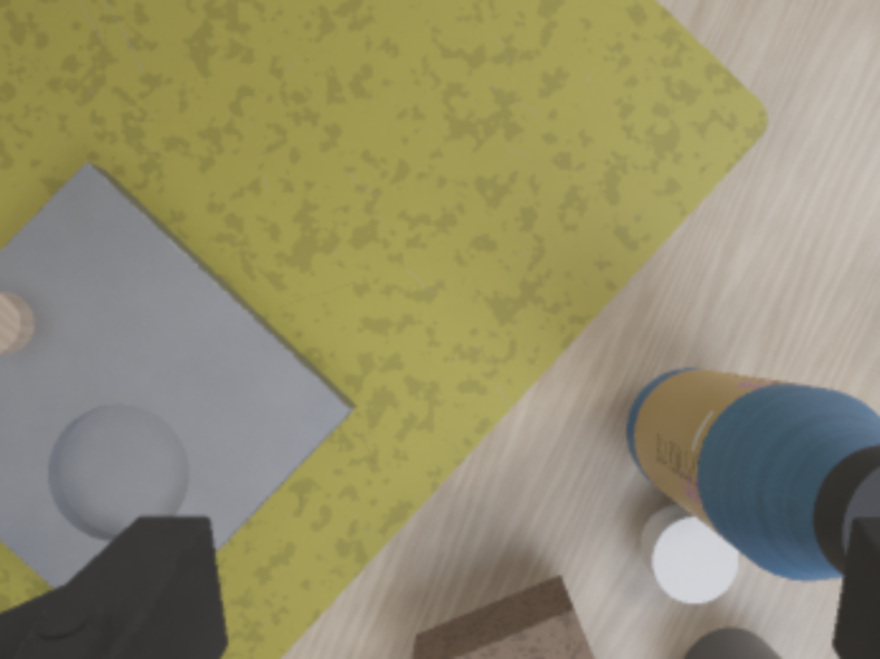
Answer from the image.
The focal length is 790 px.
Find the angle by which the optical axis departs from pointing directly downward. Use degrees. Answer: 2
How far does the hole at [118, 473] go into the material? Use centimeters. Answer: 0.8
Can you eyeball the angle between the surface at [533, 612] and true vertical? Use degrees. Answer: 1
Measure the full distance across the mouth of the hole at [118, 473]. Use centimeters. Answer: 4.9
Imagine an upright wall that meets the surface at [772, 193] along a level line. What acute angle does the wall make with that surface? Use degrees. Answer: 90
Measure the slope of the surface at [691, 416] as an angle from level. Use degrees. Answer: 90
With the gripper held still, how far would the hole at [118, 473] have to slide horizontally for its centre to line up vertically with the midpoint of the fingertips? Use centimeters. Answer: 13.1
